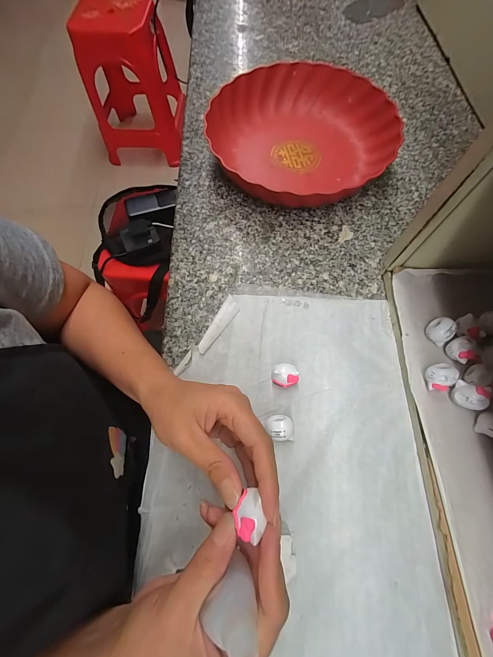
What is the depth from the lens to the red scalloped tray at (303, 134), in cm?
36.0
